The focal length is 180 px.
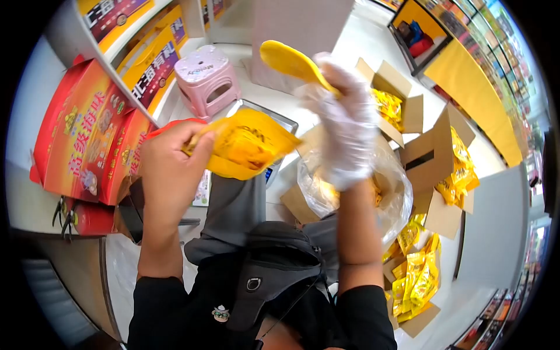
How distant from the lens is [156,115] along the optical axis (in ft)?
2.370

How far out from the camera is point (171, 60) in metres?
0.695

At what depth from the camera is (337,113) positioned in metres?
0.166

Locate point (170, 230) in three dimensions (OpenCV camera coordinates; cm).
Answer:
(-12.6, 6.7, 16.9)

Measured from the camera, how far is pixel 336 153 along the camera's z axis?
19.1 centimetres

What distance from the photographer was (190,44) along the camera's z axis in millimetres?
877

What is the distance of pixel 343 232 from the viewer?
27.1 cm

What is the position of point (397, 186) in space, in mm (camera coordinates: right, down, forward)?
(569, 72, 752)

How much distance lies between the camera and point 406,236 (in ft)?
2.666

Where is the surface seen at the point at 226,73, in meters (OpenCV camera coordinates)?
(-0.252, -0.449, 0.702)

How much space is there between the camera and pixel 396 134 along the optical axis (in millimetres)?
774

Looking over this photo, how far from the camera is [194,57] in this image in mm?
649
